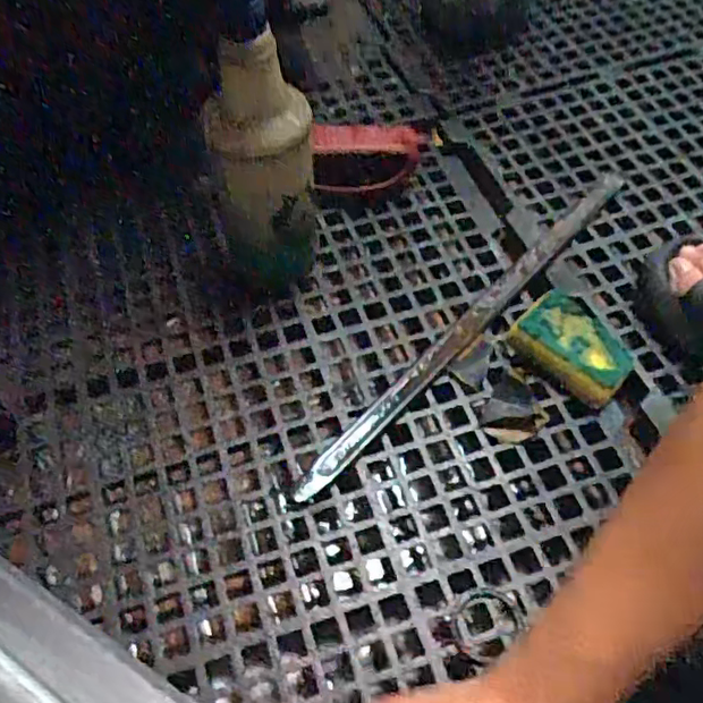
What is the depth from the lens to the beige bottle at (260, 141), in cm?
54.6
